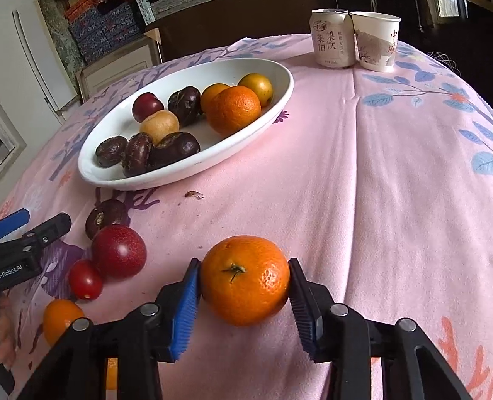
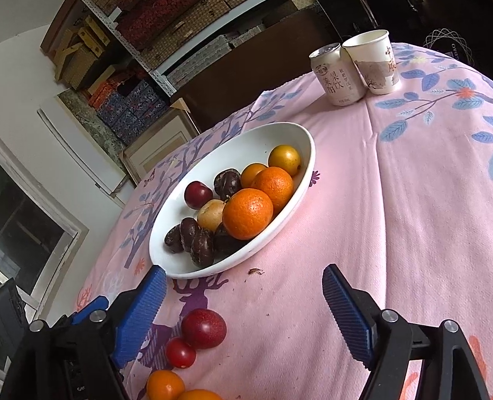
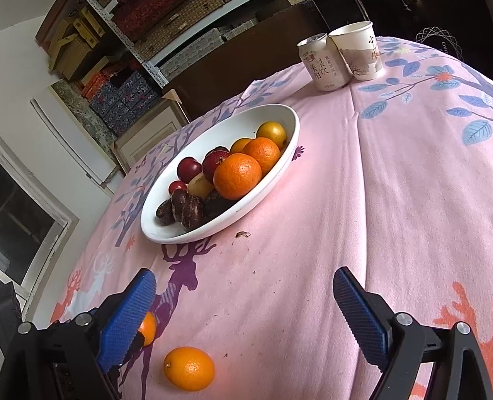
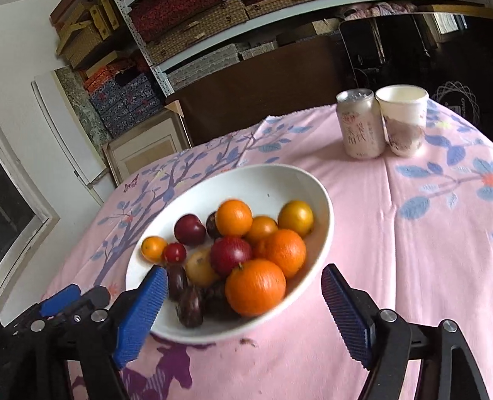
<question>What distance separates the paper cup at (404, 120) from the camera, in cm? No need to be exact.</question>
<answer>approx. 23 centimeters</answer>
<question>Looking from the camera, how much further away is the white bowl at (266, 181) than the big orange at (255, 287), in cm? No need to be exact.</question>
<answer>approx. 17 centimeters</answer>
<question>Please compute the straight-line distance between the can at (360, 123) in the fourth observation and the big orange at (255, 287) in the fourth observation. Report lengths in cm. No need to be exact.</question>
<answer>approx. 24 centimeters</answer>
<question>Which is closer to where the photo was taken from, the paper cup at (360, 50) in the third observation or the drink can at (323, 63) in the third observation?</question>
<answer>the paper cup</answer>
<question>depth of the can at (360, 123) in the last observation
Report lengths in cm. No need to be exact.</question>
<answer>approx. 27 centimeters</answer>
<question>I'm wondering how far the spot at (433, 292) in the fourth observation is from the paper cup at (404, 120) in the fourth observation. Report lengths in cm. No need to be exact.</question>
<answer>approx. 20 centimeters</answer>
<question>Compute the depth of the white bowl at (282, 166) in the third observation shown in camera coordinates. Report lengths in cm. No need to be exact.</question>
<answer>approx. 22 centimeters</answer>
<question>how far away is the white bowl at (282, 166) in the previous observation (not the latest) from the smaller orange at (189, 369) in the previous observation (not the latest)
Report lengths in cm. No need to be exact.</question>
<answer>approx. 19 centimeters</answer>
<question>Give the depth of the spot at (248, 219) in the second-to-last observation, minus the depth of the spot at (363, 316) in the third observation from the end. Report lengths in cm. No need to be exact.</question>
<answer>17 centimeters</answer>
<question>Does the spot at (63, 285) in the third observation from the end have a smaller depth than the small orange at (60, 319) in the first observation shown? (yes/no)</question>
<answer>no</answer>
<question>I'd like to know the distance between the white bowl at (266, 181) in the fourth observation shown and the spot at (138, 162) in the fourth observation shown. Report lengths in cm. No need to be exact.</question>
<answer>approx. 123 centimeters</answer>
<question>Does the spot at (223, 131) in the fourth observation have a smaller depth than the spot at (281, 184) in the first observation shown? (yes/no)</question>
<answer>no</answer>
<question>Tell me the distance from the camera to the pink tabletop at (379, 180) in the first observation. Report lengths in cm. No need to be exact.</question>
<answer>approx. 15 centimeters</answer>
